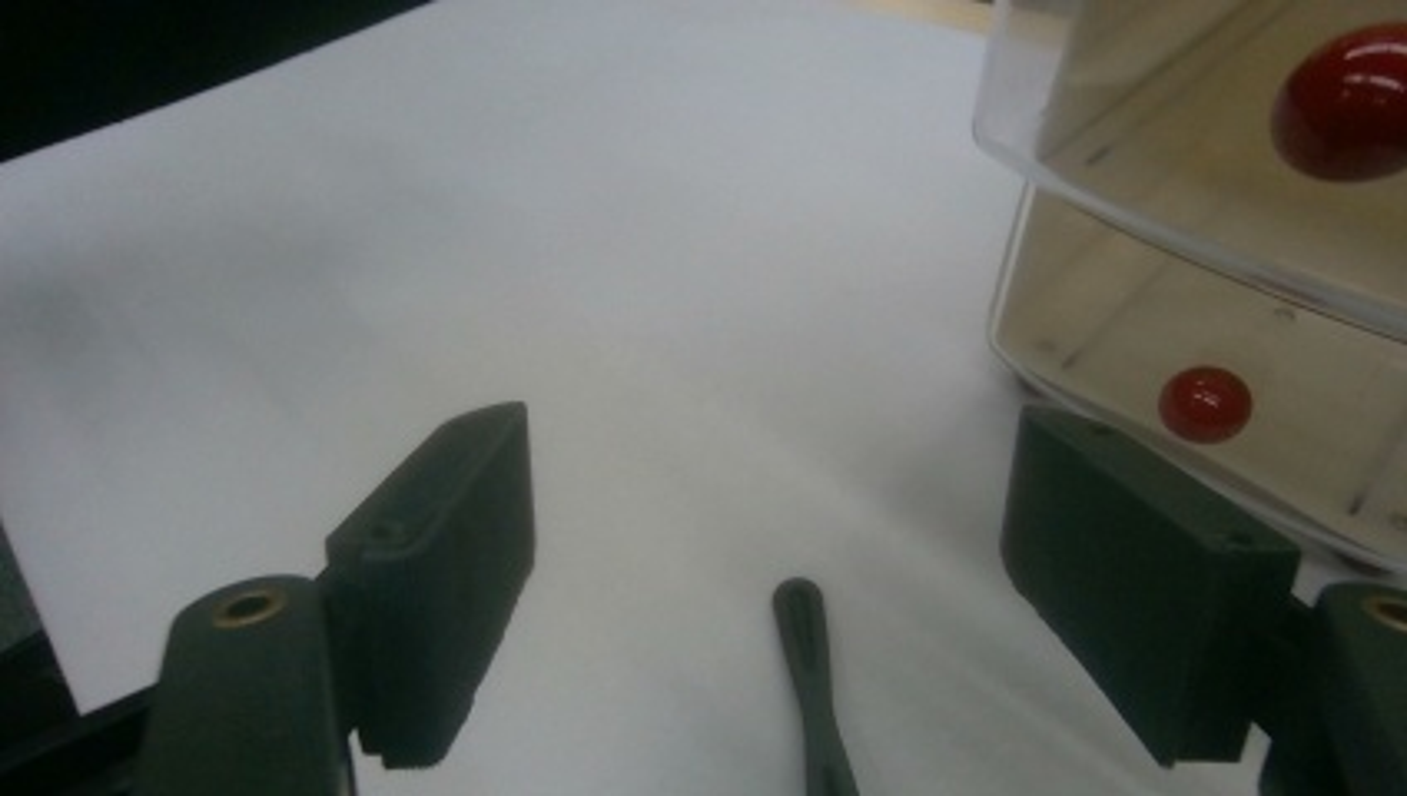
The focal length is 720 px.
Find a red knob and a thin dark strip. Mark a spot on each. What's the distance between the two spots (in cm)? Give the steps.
Red knob: pixel (1202, 402), depth ≈ 15.7 cm
Thin dark strip: pixel (804, 661), depth ≈ 18.5 cm
Difference across the image ≈ 10.7 cm
Depth difference = 18.5 − 15.7 = 2.8 cm
Straight-line distance = √(difference across the image² + depth difference²) = √(10.7² + 2.8²) = 11.1 cm
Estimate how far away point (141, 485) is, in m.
0.247
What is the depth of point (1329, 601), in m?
0.063
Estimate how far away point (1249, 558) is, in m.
0.065
